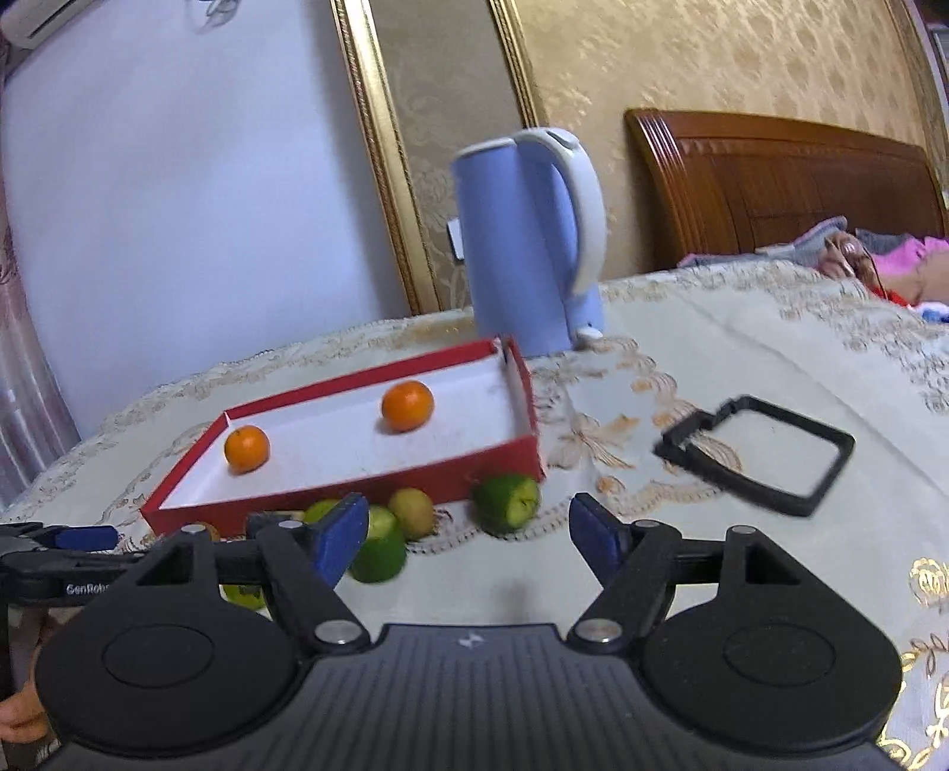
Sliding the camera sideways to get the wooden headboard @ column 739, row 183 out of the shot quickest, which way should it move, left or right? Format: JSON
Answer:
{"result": "left"}
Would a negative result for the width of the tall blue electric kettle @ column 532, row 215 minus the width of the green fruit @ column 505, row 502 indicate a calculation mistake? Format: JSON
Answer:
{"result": "yes"}
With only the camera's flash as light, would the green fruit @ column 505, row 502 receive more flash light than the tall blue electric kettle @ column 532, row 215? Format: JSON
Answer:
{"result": "yes"}
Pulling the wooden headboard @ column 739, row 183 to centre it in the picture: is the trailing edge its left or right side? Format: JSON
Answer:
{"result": "right"}
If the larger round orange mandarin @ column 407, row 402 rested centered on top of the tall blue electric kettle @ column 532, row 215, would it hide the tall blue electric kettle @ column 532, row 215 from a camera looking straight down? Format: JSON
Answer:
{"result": "no"}
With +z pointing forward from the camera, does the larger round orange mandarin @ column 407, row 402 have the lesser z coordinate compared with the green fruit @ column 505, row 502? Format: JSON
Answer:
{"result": "no"}
